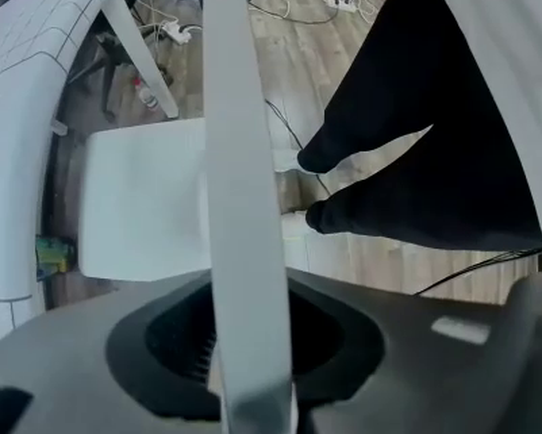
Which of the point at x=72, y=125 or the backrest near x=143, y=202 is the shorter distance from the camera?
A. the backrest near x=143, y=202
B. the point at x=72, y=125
A.
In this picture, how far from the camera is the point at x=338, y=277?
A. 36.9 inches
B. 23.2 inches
A.
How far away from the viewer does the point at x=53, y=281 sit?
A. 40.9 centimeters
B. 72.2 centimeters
B.
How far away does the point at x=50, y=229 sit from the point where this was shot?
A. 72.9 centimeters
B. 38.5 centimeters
A.
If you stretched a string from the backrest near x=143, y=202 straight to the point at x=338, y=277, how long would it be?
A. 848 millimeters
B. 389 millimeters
A.
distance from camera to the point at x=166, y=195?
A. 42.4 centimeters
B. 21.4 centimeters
A.
